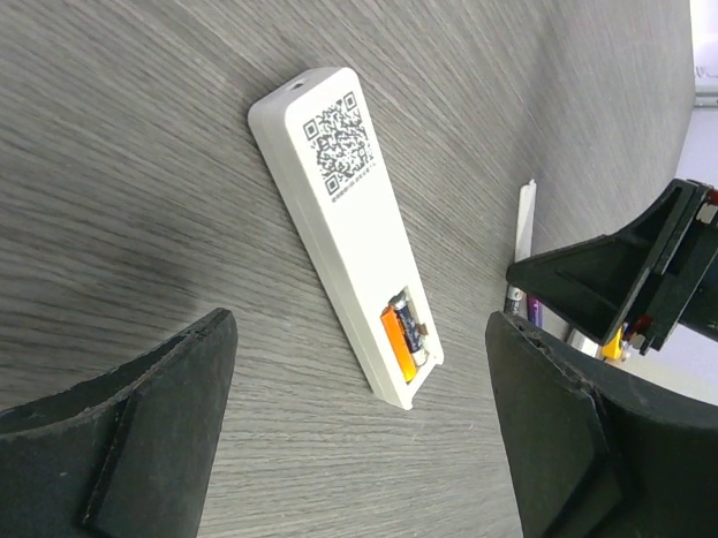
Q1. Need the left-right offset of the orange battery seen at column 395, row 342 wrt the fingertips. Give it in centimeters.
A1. right: 1.0 cm

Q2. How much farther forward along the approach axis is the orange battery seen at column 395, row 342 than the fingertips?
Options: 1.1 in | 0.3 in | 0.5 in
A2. 1.1 in

